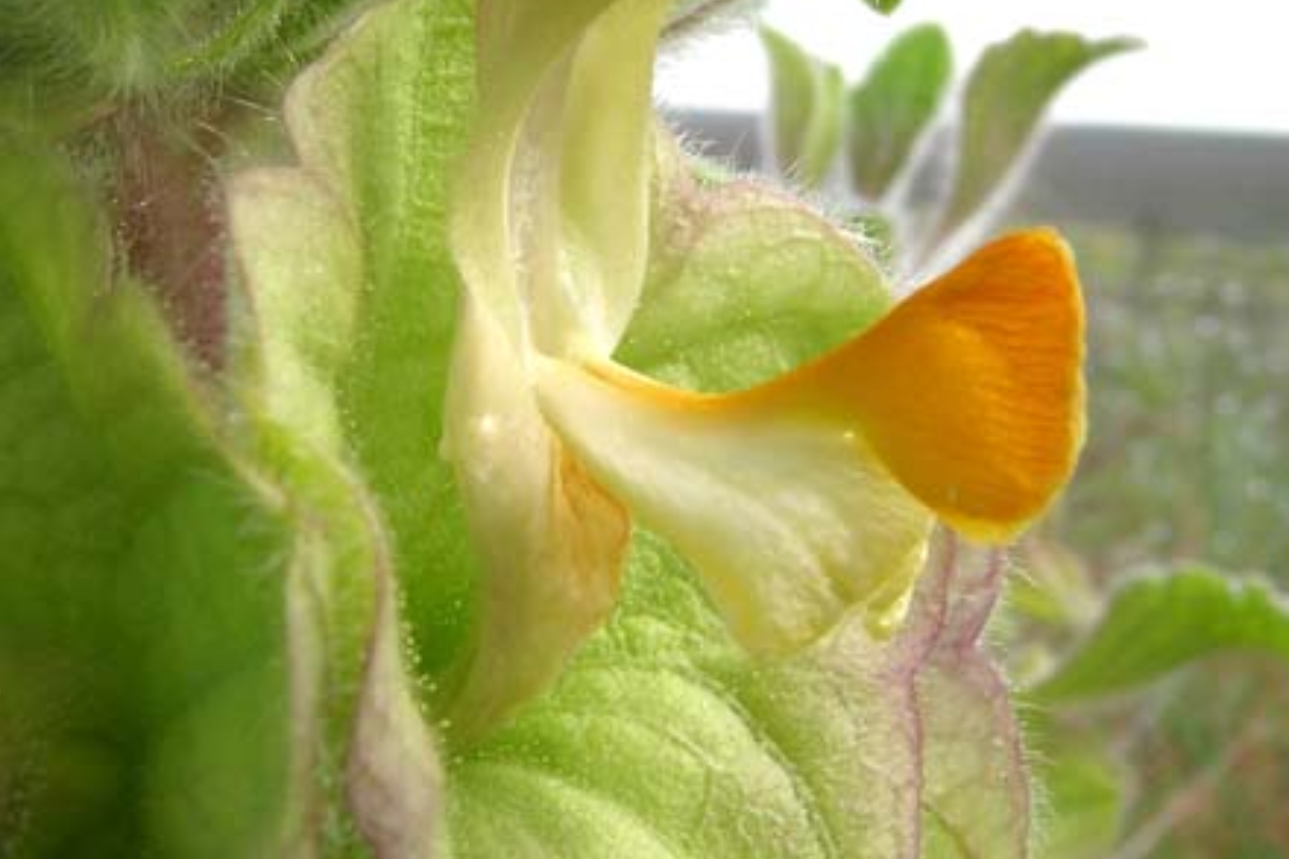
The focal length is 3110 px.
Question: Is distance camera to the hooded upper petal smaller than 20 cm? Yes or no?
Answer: yes

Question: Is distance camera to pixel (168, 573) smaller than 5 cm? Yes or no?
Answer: no

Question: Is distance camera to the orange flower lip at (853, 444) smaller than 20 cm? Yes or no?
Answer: yes

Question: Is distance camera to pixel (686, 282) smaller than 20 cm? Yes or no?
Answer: yes

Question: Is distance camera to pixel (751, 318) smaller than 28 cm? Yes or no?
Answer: yes

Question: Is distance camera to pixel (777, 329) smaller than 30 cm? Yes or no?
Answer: yes

